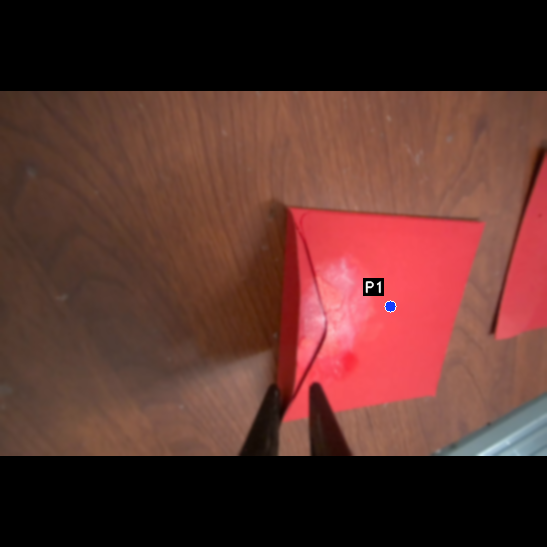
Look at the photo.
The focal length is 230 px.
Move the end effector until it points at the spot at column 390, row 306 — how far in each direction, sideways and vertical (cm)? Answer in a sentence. To line the gripper up with the spot at column 390, row 306, it should move 5.0 cm to the right and 1.5 cm up.
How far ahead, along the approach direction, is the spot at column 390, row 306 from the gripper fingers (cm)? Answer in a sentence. Along the gripper's pointing direction, the spot at column 390, row 306 lies ahead of the fingertips by 3.4 cm.
